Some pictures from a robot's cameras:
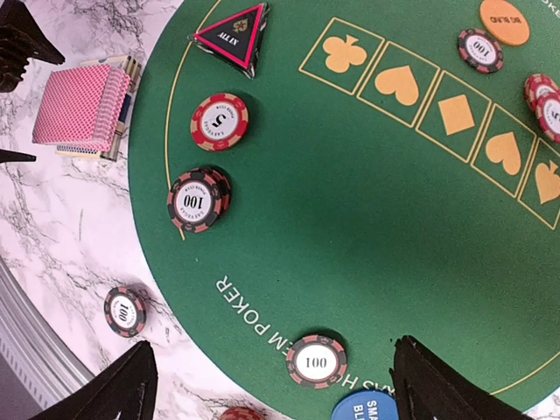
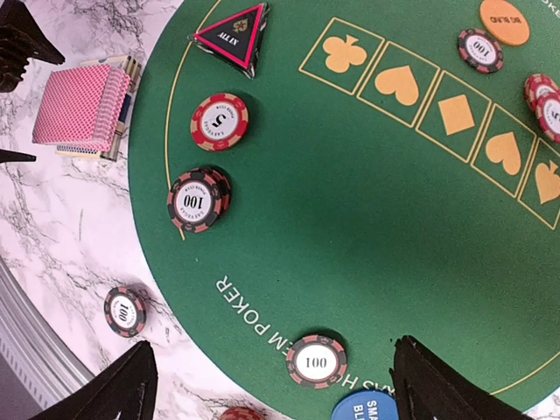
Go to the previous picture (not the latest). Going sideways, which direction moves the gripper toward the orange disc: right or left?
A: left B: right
B
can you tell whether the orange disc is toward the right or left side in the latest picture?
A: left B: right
B
